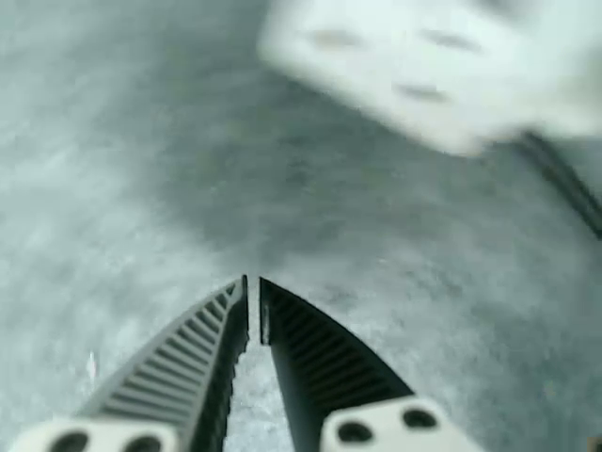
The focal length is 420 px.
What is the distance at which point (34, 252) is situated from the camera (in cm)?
13.4

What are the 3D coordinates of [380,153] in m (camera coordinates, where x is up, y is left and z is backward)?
(0.018, -0.022, -0.116)

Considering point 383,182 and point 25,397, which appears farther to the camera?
point 25,397

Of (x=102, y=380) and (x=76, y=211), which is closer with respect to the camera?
(x=76, y=211)

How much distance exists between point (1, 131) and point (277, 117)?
7.8cm

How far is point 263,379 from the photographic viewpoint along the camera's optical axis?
0.146m

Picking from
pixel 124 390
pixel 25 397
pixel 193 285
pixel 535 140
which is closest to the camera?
pixel 124 390

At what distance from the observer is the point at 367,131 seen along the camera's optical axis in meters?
0.114

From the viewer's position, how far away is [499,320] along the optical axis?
0.441ft

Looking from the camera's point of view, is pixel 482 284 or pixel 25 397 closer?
pixel 482 284

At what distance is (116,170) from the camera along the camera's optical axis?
12.2 cm

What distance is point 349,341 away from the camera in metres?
0.094

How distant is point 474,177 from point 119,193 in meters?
0.101

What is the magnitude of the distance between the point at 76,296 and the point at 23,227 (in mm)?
27

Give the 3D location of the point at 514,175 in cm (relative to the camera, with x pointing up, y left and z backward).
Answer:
(1.2, -5.8, -11.7)

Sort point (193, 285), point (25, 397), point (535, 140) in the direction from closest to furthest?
point (535, 140) → point (193, 285) → point (25, 397)

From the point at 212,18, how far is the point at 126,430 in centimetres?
9.1

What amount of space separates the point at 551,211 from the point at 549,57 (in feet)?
0.137

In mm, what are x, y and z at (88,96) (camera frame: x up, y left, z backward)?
(33, 56, -114)

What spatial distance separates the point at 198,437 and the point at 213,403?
0.041ft

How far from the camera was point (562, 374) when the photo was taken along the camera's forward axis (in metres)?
0.141

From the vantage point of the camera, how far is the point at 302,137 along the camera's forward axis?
0.377 ft

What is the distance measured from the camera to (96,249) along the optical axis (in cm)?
13.2
